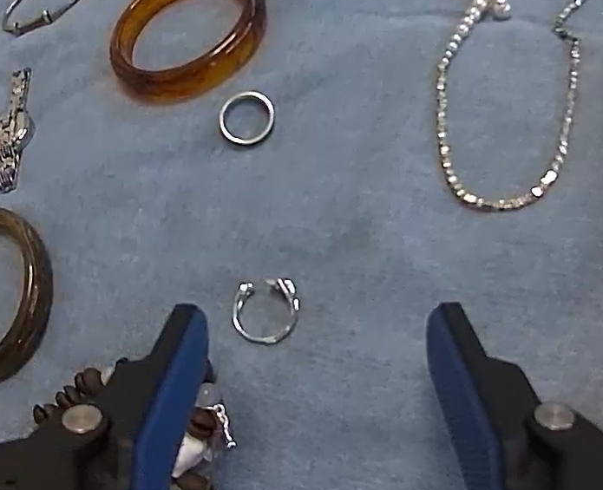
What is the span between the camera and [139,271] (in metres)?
0.182

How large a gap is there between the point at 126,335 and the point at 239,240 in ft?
0.168

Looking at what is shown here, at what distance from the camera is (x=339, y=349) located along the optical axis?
15.2 centimetres

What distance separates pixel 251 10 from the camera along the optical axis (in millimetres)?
209

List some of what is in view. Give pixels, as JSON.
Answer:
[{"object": "silver chain necklace", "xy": [508, 76]}, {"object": "amber bangle", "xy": [188, 34]}, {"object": "small silver ring", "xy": [266, 309]}, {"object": "beaded bracelet", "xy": [200, 438]}, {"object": "plain ring", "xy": [247, 116]}]

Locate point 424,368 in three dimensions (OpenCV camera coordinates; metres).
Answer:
(0.034, 0.035, 0.143)

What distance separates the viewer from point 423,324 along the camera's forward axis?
0.148 metres

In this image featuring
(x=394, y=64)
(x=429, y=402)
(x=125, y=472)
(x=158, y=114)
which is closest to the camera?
(x=125, y=472)

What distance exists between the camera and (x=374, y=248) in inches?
6.35

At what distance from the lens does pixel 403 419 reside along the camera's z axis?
0.139 m

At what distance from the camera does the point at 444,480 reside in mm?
130

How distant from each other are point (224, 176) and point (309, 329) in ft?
0.213

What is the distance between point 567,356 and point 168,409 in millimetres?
105

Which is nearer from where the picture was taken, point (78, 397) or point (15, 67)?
point (78, 397)

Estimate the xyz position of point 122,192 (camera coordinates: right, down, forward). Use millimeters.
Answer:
(-69, -19, 197)

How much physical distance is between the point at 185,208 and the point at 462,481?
0.419ft

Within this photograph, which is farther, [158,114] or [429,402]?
[158,114]

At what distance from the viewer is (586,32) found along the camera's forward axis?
17.8 centimetres
